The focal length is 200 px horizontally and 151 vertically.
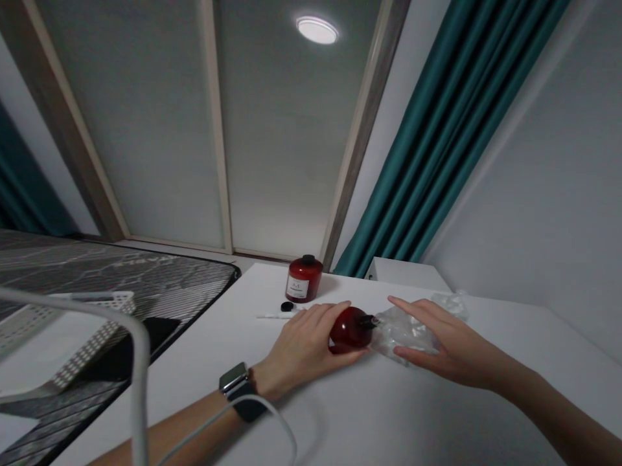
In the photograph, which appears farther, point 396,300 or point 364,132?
point 364,132

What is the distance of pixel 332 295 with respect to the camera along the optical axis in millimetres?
504

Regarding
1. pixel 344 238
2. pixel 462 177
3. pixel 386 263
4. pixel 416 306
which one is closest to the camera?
pixel 416 306

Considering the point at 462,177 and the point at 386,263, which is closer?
the point at 462,177

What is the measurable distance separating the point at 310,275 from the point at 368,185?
2.888 ft

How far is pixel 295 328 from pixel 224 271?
65.8 centimetres

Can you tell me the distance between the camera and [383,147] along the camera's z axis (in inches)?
39.47

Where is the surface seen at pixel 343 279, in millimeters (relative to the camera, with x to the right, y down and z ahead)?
(92, 173, 559)

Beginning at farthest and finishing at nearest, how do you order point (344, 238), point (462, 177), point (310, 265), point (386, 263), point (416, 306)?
point (344, 238)
point (386, 263)
point (462, 177)
point (310, 265)
point (416, 306)

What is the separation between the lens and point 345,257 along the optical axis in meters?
1.467

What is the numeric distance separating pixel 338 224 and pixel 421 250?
606 mm

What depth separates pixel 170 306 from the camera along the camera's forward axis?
27.48 inches

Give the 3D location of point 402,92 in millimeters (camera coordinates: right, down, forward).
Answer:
(409, -834, 865)

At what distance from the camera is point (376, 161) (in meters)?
1.037

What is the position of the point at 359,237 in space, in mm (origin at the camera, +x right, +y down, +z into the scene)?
(318, 40, 1285)

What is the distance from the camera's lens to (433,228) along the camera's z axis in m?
1.117

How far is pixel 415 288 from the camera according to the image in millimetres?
551

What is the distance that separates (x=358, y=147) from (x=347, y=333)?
1.146 meters

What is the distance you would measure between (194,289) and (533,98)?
1775 millimetres

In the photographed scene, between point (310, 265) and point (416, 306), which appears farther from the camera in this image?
point (310, 265)

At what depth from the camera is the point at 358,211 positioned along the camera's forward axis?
121.5 cm

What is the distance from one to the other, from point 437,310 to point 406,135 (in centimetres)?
98.7

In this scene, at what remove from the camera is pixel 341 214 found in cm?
132.5
